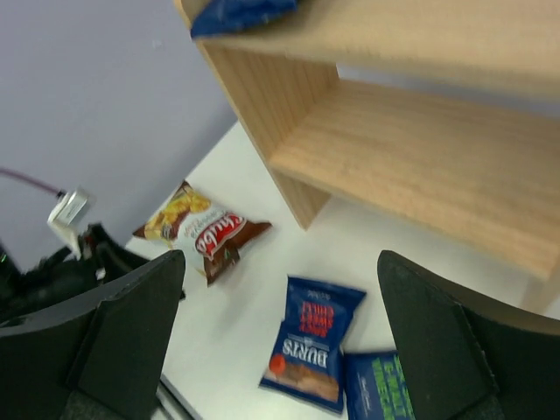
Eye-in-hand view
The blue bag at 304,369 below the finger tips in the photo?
Yes.
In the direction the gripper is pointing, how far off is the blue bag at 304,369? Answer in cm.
Approximately 7.4 centimetres.
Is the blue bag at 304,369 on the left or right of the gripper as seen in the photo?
Right.
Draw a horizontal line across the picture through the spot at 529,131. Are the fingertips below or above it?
Below.
